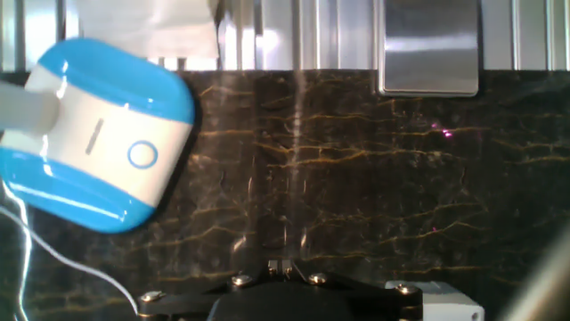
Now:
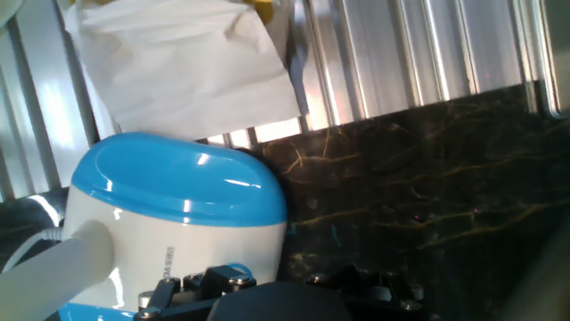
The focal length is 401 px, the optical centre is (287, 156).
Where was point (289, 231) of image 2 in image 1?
[194, 134]
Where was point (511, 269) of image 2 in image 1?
[341, 192]
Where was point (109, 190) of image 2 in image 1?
[64, 72]
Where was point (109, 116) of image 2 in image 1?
[77, 23]
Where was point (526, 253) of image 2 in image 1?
[352, 183]
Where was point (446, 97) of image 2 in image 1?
[318, 67]
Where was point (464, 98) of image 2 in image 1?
[328, 70]
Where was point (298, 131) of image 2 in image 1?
[215, 68]
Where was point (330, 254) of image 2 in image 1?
[220, 160]
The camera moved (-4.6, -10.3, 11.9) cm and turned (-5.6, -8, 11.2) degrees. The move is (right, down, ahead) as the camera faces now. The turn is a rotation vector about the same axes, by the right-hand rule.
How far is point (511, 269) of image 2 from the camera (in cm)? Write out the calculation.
Same point in image 1: (341, 192)
Lens distortion: small
Corrected for the turn = (341, 192) rotated by (5.6, 8, -11.2) degrees = (401, 136)
Shift in y = 136 - 269 = -133 px
Pixels from centre = 136 - 156 = -20 px
Depth = (focal length · move down - pixels from centre · move ahead) / shift = (401 · (-10.3) - (-20) · 11.9) / (-133) = (-4130.3 - (-238)) / (-133) = -3892.3 / (-133) = 29.3 cm
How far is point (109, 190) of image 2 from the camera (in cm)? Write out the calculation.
Same point in image 1: (64, 72)
Lens distortion: small
Corrected for the turn = (64, 72) rotated by (5.6, 8, -11.2) degrees = (114, 75)
Shift in y = 75 - 190 = -115 px
Pixels from centre = 75 - 156 = -81 px
Depth = (focal length · move down - pixels from centre · move ahead) / shift = (401 · (-10.3) - (-81) · 11.9) / (-115) = (-4130.3 - (-963.9)) / (-115) = -3166.4 / (-115) = 27.5 cm
